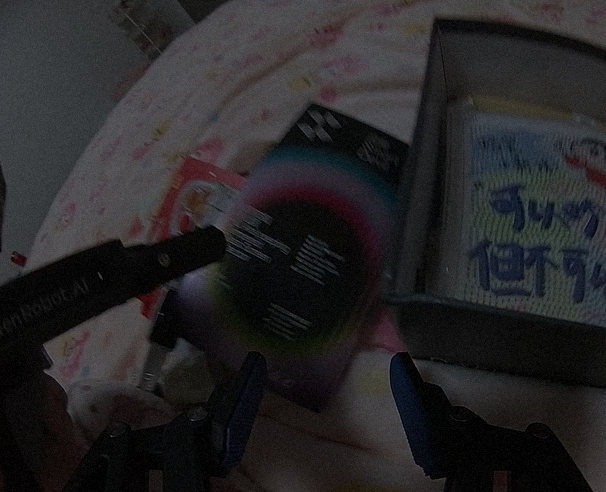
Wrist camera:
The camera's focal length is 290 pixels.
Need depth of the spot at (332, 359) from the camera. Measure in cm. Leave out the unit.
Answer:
14
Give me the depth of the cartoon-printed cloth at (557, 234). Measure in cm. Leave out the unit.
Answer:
11
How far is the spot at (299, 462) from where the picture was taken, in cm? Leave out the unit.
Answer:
13
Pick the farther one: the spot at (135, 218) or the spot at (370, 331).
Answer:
spot at (135, 218)
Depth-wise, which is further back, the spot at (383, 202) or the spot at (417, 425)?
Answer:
spot at (383, 202)
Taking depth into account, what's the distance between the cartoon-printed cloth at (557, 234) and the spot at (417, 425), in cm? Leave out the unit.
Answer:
13
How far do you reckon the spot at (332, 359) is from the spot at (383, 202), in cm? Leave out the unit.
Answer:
10
